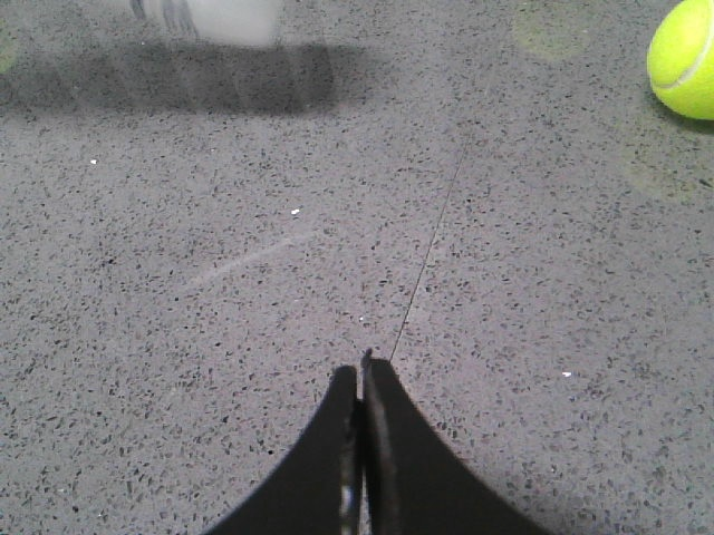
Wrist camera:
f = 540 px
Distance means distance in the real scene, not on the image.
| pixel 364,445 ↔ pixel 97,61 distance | 42.5cm |
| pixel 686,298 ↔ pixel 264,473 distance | 18.7cm |
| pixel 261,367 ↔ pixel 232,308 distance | 3.7cm |
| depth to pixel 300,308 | 25.6cm |
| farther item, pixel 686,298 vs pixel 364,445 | Pixel 686,298 |
